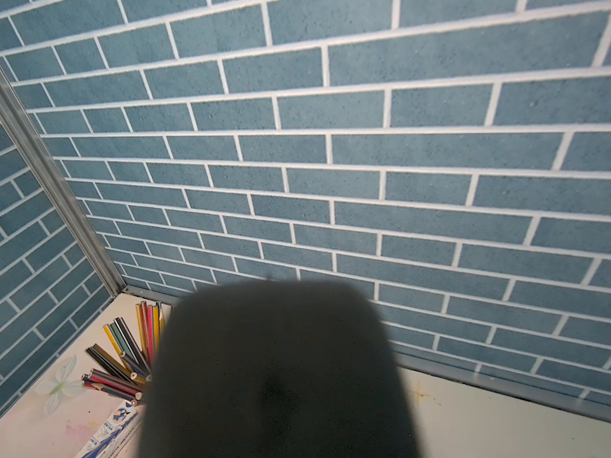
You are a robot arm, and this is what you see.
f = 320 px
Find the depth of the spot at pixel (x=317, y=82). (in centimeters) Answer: In this image, the depth of the spot at pixel (x=317, y=82) is roughly 36.7 cm.
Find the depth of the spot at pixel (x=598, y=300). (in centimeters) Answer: In this image, the depth of the spot at pixel (x=598, y=300) is roughly 40.0 cm.
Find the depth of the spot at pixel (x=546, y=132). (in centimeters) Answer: In this image, the depth of the spot at pixel (x=546, y=132) is roughly 33.1 cm.
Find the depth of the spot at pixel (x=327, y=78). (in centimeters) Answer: In this image, the depth of the spot at pixel (x=327, y=78) is roughly 36.3 cm.
